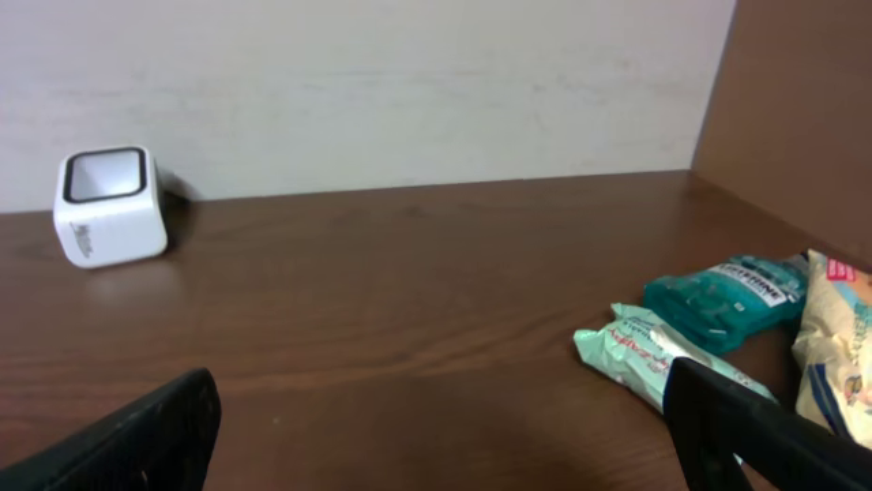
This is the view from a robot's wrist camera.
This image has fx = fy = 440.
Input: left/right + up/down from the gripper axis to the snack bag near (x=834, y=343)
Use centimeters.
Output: The in-plane displacement from the gripper axis to the snack bag near (x=834, y=343) amounts to 27.2 centimeters right and 11.4 centimeters down.
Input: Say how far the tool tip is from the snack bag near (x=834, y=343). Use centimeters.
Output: The fingertips are 34.2 centimeters from the snack bag near (x=834, y=343).
